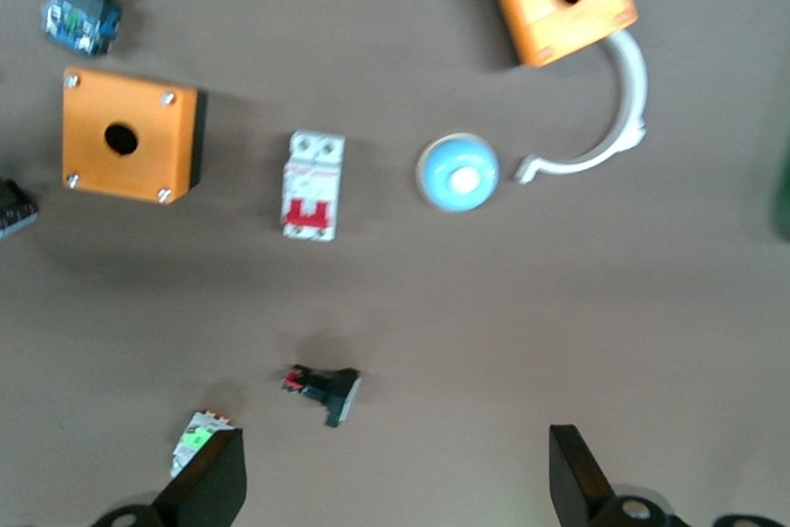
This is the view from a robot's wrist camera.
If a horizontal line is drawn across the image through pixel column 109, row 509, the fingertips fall above it.
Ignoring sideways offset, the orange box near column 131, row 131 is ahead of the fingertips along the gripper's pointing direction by 20.4 cm.
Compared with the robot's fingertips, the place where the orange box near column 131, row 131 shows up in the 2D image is higher.
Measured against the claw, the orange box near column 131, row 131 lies left.
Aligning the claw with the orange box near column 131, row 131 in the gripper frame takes 19.2 cm to the left and 11.7 cm up.
